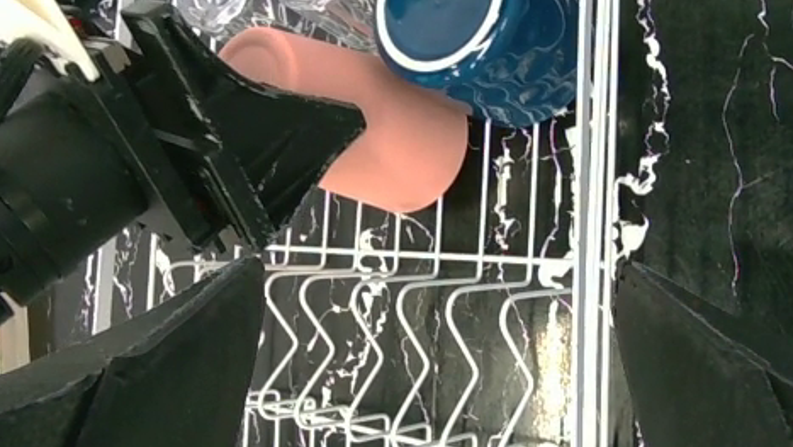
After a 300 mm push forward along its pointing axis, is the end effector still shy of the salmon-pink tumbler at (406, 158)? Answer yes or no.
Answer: no
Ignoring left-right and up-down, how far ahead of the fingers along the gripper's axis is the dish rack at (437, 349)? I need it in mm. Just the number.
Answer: 110
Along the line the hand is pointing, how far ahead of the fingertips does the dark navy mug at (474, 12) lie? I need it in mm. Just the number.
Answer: 165
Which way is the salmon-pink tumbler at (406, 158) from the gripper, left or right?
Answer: left
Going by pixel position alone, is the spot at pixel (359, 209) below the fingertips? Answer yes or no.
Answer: no
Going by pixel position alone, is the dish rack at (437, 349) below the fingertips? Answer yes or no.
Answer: yes
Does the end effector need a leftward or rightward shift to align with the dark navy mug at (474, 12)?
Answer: right
